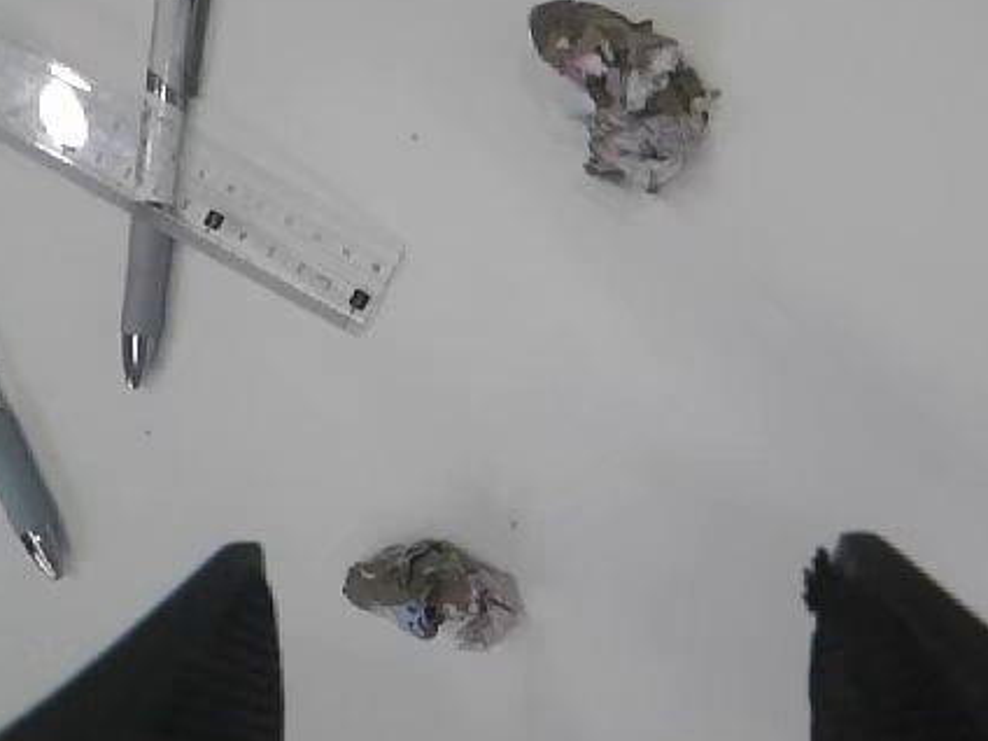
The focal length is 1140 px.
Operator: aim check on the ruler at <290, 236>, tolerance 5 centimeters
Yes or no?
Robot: no
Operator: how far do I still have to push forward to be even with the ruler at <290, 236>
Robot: approx. 0.226 meters
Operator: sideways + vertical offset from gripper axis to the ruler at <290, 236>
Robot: left 0.070 meters, then down 0.043 meters
